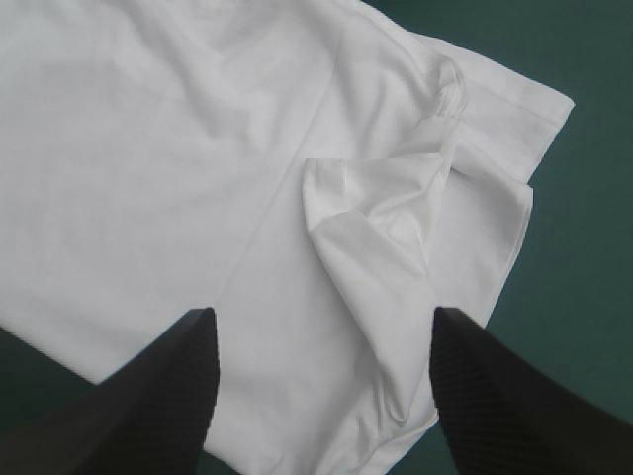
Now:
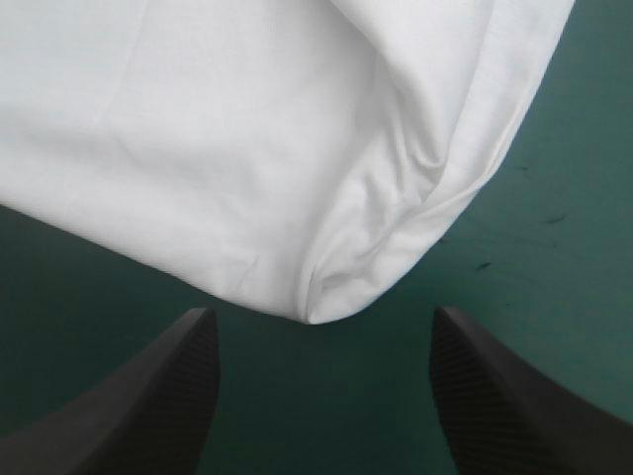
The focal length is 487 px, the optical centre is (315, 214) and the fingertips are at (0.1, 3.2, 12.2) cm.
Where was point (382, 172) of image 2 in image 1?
[369, 417]
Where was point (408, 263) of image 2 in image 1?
[382, 473]
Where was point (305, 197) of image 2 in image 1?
[318, 418]
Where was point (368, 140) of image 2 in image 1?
[362, 392]
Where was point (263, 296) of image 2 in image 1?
out of view
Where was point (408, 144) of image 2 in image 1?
[386, 403]
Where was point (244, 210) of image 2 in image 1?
[277, 421]
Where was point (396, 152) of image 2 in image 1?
[378, 405]
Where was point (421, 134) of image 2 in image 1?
[394, 399]
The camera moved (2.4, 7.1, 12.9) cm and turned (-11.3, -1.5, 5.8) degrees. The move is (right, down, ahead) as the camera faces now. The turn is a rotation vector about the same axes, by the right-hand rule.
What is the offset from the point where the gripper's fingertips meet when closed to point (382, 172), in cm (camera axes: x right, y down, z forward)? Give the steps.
Same point in image 1: (369, 417)
Lens distortion: small
With the camera's turn undone = (369, 417) rotated by (11.3, 1.5, -5.8) degrees = (393, 306)
Parallax in y = 306 − 172 = 134 px
Pixels from centre = 306 − 214 = 92 px
Depth = (focal length × move down − pixels from centre × move ahead) / parallax = (487 × 7.1 − 92 × 12.9) / 134 = (3457.7 − 1186.8) / 134 = 2270.9 / 134 = 16.9 cm
Right of the camera = (x − centre x) × depth / focal length = (382 − 315) × 16.9 / 487 = 2.3 cm
Down from the camera = (y − centre y) × depth / focal length = (172 − 214) × 16.9 / 487 = -1.5 cm
From the fingertips = (right, down, depth) − fingertips = (2.3, -1.5, 16.9) − (0.1, 3.2, 12.2) = (2.2, -4.7, 4.7) cm
Between the fingers? no
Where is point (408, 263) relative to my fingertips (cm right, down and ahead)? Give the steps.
Same point in image 1: (382, 473)
Lens distortion: small
With the camera's turn undone = (382, 473) rotated by (11.3, 1.5, -5.8) degrees = (409, 353)
Parallax in y = 353 − 263 = 90 px
Pixels from centre = 353 − 214 = 139 px
Depth = (focal length × move down − pixels from centre × move ahead) / parallax = (487 × 7.1 − 139 × 12.9) / 90 = (3457.7 − 1793.1) / 90 = 1664.6 / 90 = 18.5 cm
Right of the camera = (x − centre x) × depth / focal length = (408 − 315) × 18.5 / 487 = 3.5 cm
Down from the camera = (y − centre y) × depth / focal length = (263 − 214) × 18.5 / 487 = 1.9 cm
From the fingertips = (right, down, depth) − fingertips = (3.5, 1.9, 18.5) − (0.1, 3.2, 12.2) = (3.4, -1.3, 6.3) cm
Between the fingers? no
